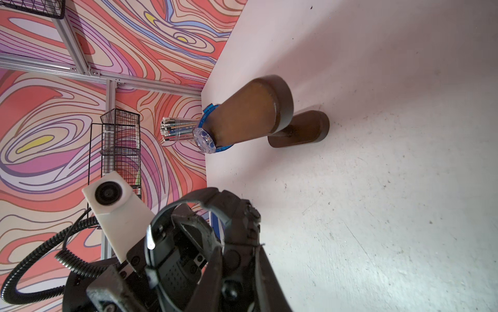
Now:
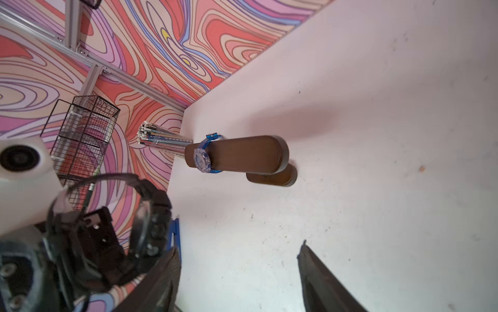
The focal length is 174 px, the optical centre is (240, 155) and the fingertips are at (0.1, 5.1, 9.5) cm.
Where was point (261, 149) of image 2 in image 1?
[252, 103]
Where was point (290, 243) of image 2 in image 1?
[336, 210]
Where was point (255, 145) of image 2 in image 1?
[244, 101]
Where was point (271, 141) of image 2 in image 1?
[258, 86]
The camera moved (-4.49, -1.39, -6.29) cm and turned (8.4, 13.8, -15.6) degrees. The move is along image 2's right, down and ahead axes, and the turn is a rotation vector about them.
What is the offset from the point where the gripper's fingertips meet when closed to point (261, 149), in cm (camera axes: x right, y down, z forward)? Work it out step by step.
In image 1: (252, 103)
Lens distortion: small
With the camera's turn undone = (252, 103) rotated by (-8.4, -13.8, 15.6) degrees = (220, 129)
Shift in x = 220 - 261 = -41 px
Pixels from centre = 220 - 240 = -20 px
Depth = (focal length * move right - pixels from centre * move ahead) / shift = (174 * (-4.49) - (-20) * (-6.29)) / (-41) = (-781.26 - 125.8) / (-41) = -907.06 / (-41) = 22.1 cm
Right of the camera = (x - centre x) * depth / focal length = (261 - 240) * 22.1 / 174 = 2.7 cm
Down from the camera = (y - centre y) * depth / focal length = (149 - 155) * 22.1 / 174 = -0.8 cm
Offset = (right, down, depth) - fingertips = (2.7, -0.8, 22.1) - (0.1, 5.1, 9.5) = (2.6, -5.9, 12.6) cm
Is that point where the fingertips would close? no
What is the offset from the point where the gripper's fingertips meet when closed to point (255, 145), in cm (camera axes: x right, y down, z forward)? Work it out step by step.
In image 1: (244, 101)
Lens distortion: small
With the camera's turn undone = (244, 101) rotated by (-8.4, -13.8, 15.6) degrees = (213, 125)
Shift in x = 213 - 255 = -42 px
Pixels from centre = 213 - 240 = -27 px
Depth = (focal length * move right - pixels from centre * move ahead) / shift = (174 * (-4.49) - (-27) * (-6.29)) / (-42) = (-781.26 - 169.83) / (-42) = -951.09 / (-42) = 22.6 cm
Right of the camera = (x - centre x) * depth / focal length = (255 - 240) * 22.6 / 174 = 1.9 cm
Down from the camera = (y - centre y) * depth / focal length = (145 - 155) * 22.6 / 174 = -1.3 cm
Offset = (right, down, depth) - fingertips = (1.9, -1.3, 22.6) - (0.1, 5.1, 9.5) = (1.8, -6.4, 13.1) cm
Is that point where the fingertips would close? no
